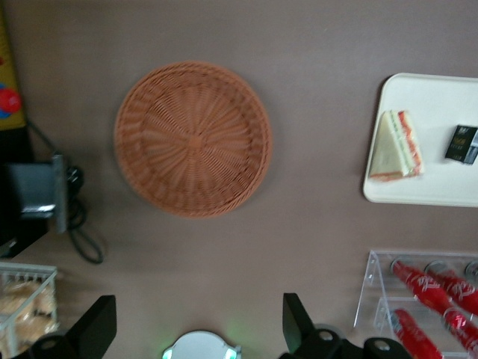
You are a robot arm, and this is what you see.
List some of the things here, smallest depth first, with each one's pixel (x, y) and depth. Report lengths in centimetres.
sandwich: [396, 155], 54.5 cm
red soda bottle: [411, 336], 56.6 cm
red soda bottle: [428, 291], 58.5 cm
round wicker basket: [193, 139], 58.6 cm
white rectangular tray: [436, 105], 58.9 cm
red soda bottle: [463, 293], 59.3 cm
packaged bread: [45, 302], 65.4 cm
packaged bread: [30, 330], 65.5 cm
clear plastic bin: [382, 292], 71.6 cm

